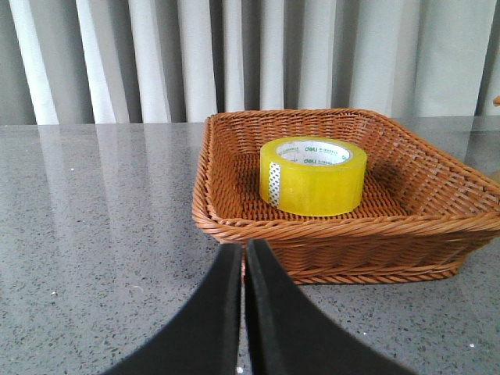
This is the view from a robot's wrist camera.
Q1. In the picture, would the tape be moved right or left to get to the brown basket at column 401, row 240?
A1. right

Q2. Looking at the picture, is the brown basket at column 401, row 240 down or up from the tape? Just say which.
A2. down

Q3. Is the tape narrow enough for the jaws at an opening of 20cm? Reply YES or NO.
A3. YES.

